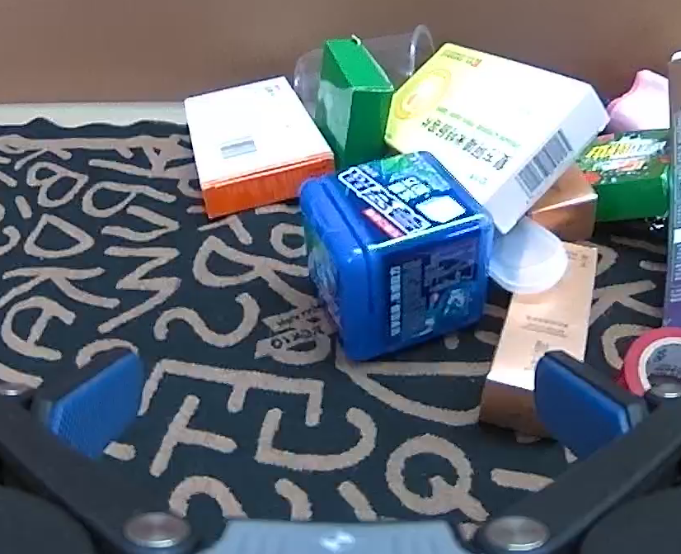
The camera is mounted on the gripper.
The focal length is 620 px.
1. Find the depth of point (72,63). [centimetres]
~41.5 centimetres
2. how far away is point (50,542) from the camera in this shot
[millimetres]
~57 millimetres
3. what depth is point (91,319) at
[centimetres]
~26.4 centimetres
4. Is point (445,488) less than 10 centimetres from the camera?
no
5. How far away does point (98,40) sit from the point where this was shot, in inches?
~15.7 inches
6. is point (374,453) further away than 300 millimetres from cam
no
